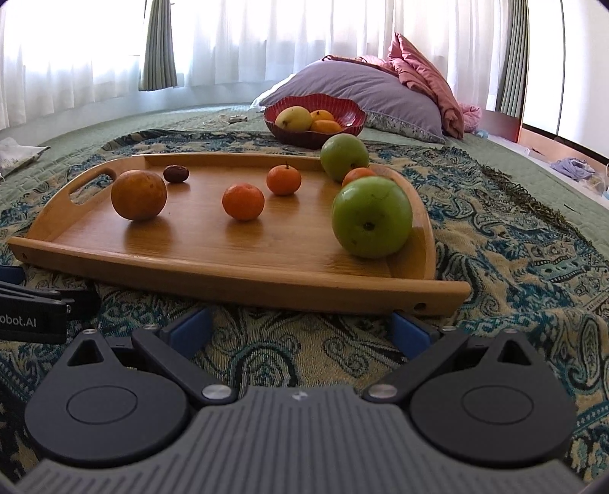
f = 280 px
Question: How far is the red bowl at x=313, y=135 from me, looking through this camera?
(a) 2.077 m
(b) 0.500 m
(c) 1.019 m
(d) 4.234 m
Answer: b

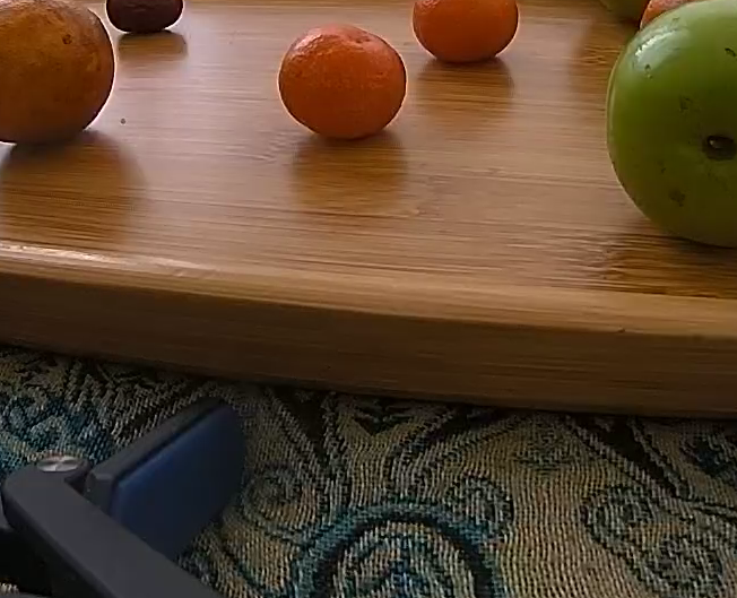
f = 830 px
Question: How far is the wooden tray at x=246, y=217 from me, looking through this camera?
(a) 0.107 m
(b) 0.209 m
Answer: b

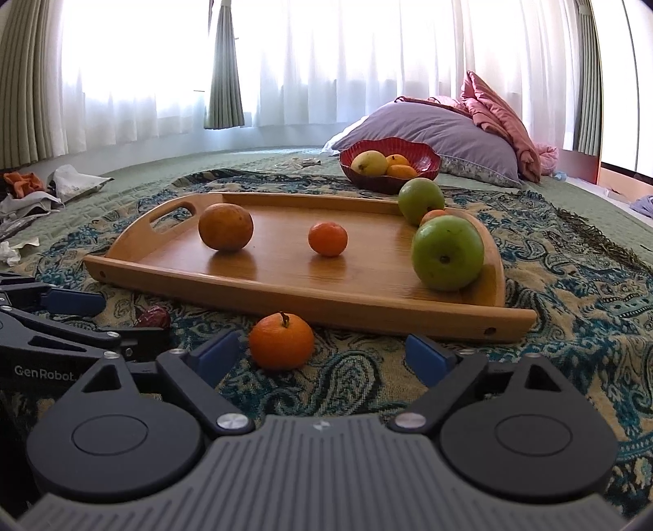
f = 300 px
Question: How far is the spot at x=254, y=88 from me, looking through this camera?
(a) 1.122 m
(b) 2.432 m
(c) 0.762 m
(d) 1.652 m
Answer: d

